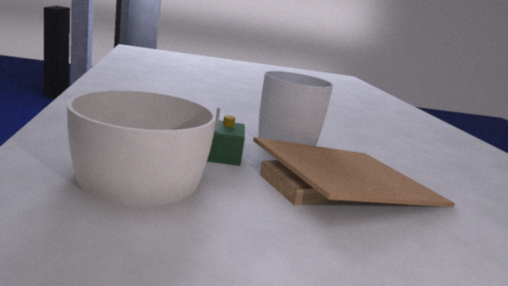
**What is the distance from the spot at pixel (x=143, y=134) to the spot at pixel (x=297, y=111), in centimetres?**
25.7 centimeters

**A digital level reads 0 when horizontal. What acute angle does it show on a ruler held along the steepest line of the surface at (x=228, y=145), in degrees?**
90 deg

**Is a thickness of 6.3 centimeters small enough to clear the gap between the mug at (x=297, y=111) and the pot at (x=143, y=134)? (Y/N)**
Y

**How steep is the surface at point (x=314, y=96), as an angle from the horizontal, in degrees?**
90 deg

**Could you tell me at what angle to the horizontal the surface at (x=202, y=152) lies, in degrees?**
84 deg

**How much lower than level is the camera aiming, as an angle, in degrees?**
18 deg

